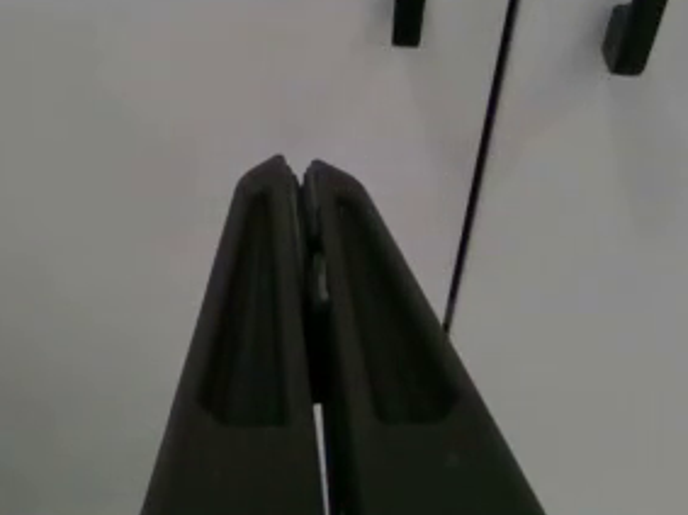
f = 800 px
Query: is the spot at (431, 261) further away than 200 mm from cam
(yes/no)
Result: yes
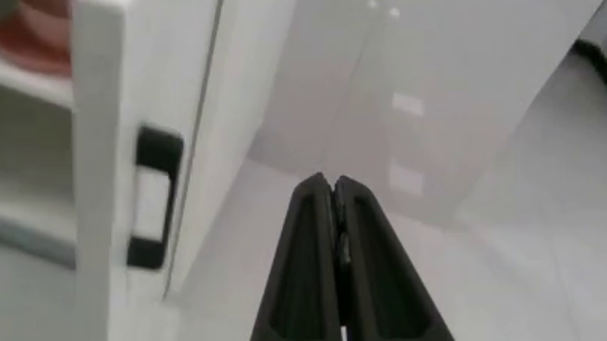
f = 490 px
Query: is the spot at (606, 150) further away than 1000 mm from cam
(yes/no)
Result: yes
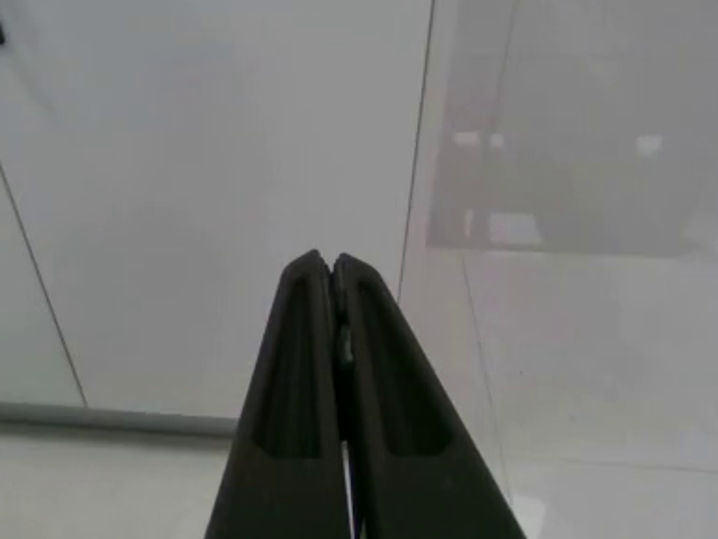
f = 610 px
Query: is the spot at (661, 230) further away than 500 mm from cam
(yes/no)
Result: yes
